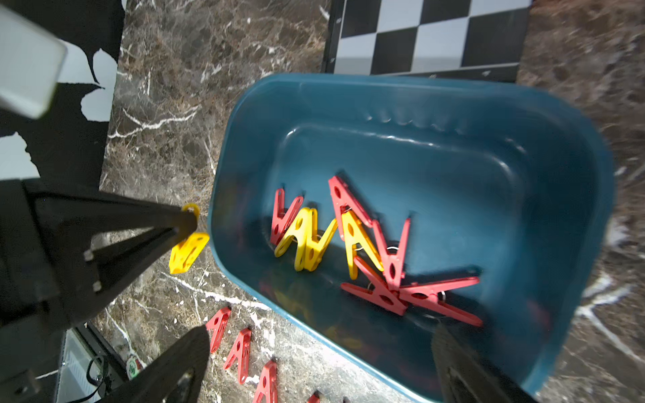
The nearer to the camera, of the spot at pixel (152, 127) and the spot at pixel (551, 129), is the spot at pixel (551, 129).
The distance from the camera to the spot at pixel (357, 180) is 21.1 centimetres.
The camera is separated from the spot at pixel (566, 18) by 15.3 centimetres.
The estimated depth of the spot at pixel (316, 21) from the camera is 24.2 centimetres.
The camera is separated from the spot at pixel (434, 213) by 18.2 centimetres.
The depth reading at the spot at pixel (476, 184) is 16.9 centimetres.
